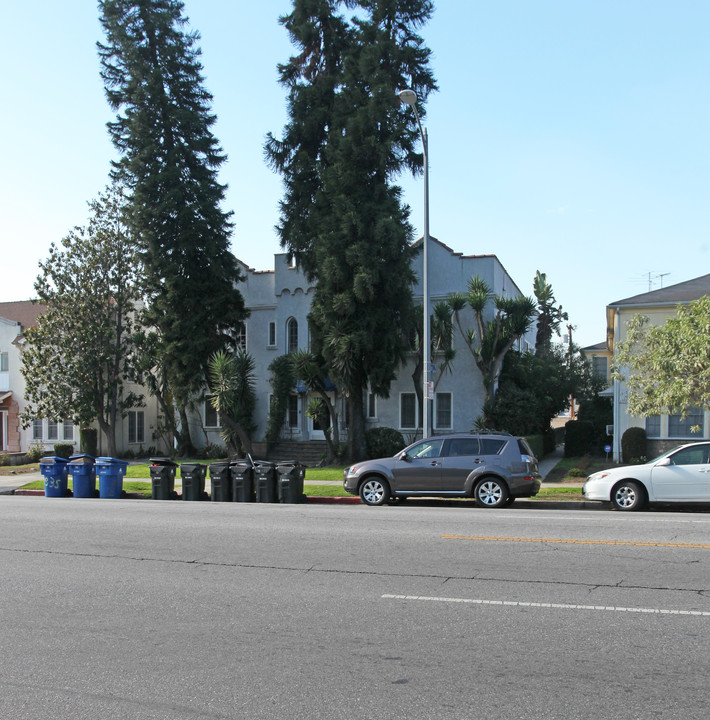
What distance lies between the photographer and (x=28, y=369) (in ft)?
98.8

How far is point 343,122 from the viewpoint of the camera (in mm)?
25688

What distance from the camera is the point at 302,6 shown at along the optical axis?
1089 inches

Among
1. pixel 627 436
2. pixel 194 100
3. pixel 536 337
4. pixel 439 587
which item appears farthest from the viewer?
pixel 536 337

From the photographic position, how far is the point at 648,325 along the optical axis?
882 inches

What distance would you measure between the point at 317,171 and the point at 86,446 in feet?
52.6

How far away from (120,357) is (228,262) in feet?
20.5

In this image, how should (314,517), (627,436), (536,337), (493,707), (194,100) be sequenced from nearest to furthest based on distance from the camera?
1. (493,707)
2. (314,517)
3. (627,436)
4. (194,100)
5. (536,337)

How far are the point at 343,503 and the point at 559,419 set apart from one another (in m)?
56.3

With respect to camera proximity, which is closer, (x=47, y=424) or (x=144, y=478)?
(x=144, y=478)

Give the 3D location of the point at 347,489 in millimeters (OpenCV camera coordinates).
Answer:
(-164, 2833, 15859)

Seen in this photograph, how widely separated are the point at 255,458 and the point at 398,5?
1802cm

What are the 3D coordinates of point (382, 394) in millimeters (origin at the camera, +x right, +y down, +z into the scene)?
(984, 1234, 25938)

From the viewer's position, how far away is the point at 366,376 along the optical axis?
1016 inches

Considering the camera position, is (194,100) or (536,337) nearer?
(194,100)

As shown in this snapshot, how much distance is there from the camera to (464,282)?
28.3 metres

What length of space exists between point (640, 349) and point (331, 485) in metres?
9.12

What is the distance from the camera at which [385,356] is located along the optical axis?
2514 centimetres

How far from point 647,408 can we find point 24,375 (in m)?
24.3

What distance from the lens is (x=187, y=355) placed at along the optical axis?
90.1 ft

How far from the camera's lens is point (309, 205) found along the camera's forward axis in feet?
87.9

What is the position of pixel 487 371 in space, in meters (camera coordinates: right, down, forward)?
(4.85, 0.42, 26.53)

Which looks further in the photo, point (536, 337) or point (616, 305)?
point (536, 337)
